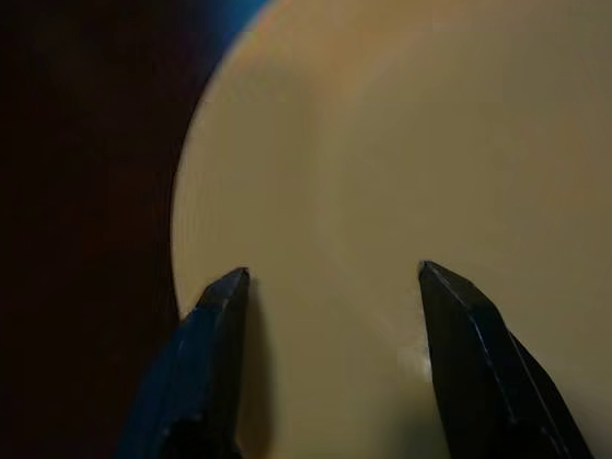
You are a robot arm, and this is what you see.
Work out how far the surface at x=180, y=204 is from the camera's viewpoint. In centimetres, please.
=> Around 10.6 centimetres.
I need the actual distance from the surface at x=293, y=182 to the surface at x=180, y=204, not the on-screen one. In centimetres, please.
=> It comes to 3.3 centimetres.
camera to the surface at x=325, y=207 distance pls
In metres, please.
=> Looks like 0.126 metres.
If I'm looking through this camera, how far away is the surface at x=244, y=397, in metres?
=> Its depth is about 0.099 metres.
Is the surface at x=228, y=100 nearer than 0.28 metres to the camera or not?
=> yes
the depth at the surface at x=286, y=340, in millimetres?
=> Approximately 111 millimetres.
